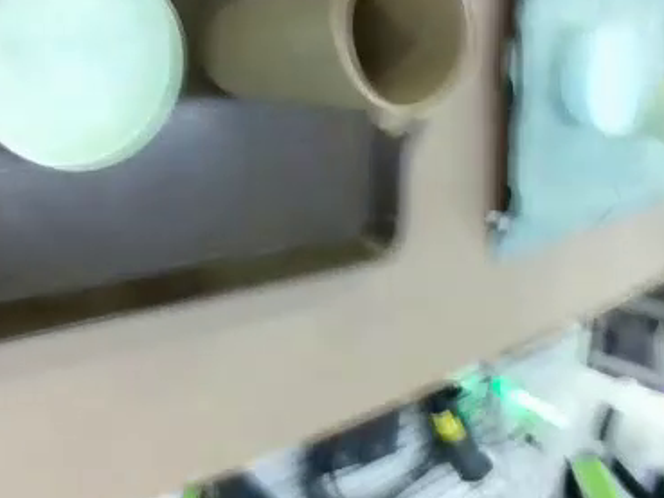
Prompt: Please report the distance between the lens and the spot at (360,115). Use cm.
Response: Roughly 49.6 centimeters.

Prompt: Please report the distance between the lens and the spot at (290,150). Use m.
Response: Approximately 0.464 meters.

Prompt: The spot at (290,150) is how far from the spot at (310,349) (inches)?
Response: The distance is about 6.3 inches.

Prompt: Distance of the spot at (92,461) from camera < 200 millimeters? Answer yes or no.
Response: No.

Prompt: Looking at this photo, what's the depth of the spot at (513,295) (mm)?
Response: 672 millimeters or so.

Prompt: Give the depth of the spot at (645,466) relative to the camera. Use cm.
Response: It's 79.0 centimeters away.

